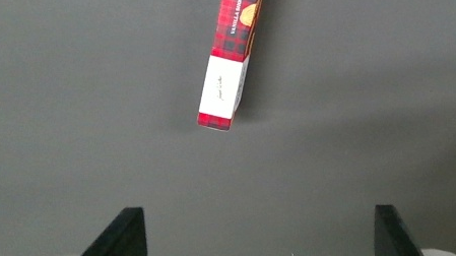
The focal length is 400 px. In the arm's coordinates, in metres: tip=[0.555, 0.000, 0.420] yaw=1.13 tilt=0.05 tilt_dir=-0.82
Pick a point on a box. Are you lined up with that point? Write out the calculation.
Box: at (241, 0)
Where the gripper would land: (281, 58)
Gap right in the image ≈ -0.044 m
Gap up in the image ≈ 0.083 m
Image right, in the arm's axes = (cos(yaw), sin(yaw)) = (cos(1.13), sin(1.13)) = (0.427, 0.904)
Image up, in the arm's axes = (-sin(yaw), cos(yaw)) = (-0.904, 0.427)
Move = gap right · image right + gap up · image up = -0.044 · (0.427, 0.904) + 0.083 · (-0.904, 0.427) = (-0.094, -0.004) m
Target = tip + move = (0.555, 0.000) + (-0.094, -0.004) = (0.461, -0.004) m
Distance to move = √((-0.094)² + (-0.004)²) = 0.094 m
Lined up (within 0.02 m)? 0.094 ≥ 0.02, so no
